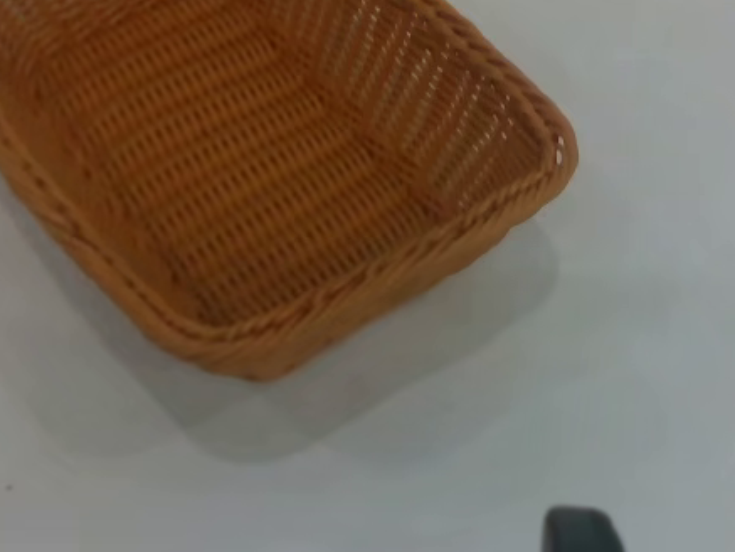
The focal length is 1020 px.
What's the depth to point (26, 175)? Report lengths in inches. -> 15.9in
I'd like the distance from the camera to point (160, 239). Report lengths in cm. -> 48.9cm
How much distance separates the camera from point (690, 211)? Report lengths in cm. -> 52.5cm
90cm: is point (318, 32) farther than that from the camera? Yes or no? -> no
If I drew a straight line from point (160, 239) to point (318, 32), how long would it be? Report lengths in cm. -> 14.3cm
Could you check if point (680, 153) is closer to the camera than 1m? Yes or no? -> yes
